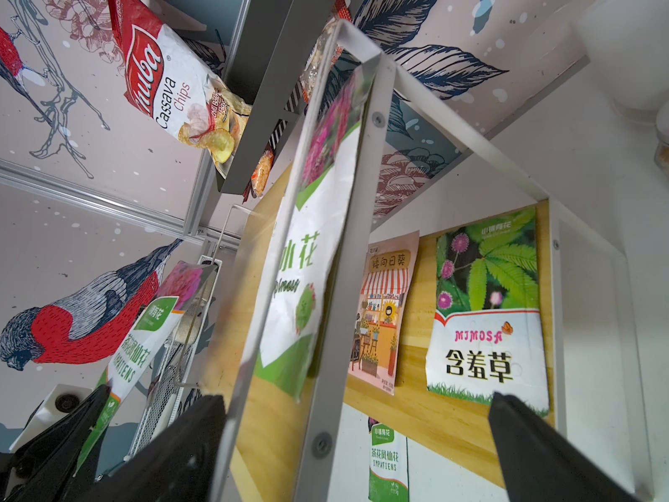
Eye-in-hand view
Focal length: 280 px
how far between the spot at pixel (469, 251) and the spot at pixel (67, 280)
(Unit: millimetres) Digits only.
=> 875
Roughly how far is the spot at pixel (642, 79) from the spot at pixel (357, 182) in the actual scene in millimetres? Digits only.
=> 336
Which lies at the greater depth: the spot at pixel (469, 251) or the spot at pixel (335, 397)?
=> spot at pixel (469, 251)
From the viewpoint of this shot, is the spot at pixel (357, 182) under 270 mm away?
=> Yes
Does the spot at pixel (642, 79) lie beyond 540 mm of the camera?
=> No
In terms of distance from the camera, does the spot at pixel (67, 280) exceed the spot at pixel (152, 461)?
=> Yes
